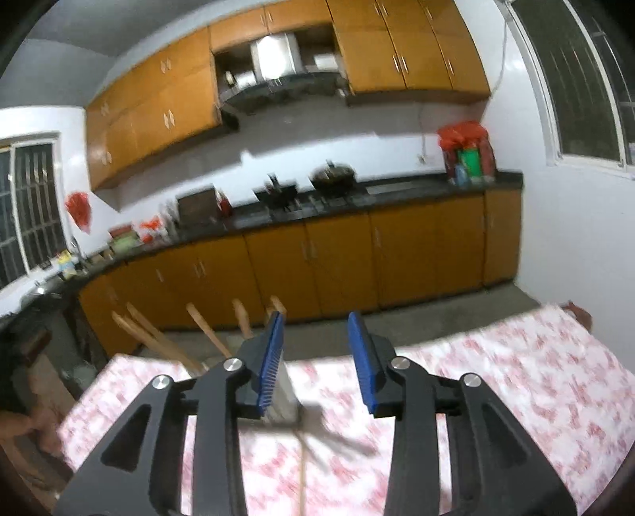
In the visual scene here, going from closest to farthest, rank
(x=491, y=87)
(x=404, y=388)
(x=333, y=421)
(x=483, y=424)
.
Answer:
(x=483, y=424)
(x=404, y=388)
(x=333, y=421)
(x=491, y=87)

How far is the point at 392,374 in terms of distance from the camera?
7.5 cm

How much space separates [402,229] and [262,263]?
0.876 m

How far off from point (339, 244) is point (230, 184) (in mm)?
1116

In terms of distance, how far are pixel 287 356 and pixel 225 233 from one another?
0.845 m

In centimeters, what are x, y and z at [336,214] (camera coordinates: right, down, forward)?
(11.6, -25.3, 137.3)

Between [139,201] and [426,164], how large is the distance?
2.732m

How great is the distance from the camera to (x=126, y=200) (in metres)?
1.983

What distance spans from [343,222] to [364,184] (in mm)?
619

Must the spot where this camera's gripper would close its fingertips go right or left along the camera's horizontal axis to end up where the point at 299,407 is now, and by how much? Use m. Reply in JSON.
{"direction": "left", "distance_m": 0.028}

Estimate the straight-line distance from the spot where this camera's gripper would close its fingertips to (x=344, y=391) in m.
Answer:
0.311

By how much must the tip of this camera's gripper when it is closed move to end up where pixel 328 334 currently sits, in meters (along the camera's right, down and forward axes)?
(0.076, 0.452, 1.390)

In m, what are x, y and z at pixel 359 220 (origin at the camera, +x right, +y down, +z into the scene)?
(0.249, -0.223, 1.375)

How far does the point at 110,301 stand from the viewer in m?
1.327

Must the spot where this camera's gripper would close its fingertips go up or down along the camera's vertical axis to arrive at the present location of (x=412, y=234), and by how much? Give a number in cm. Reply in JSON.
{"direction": "up", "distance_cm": 18.4}

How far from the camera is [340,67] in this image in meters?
1.390

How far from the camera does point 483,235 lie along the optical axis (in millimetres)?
1341

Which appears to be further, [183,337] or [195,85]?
[183,337]

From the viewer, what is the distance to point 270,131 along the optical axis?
1.743m

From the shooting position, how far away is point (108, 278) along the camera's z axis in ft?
4.434

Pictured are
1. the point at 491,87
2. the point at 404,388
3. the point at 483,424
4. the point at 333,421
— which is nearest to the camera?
the point at 483,424

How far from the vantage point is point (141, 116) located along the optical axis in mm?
1355

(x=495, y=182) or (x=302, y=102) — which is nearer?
(x=495, y=182)

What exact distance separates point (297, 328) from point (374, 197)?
101.5 centimetres

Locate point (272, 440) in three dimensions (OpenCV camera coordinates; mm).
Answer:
(-67, 276, 290)

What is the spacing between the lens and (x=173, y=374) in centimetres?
44.9

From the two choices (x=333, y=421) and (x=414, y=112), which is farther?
(x=414, y=112)
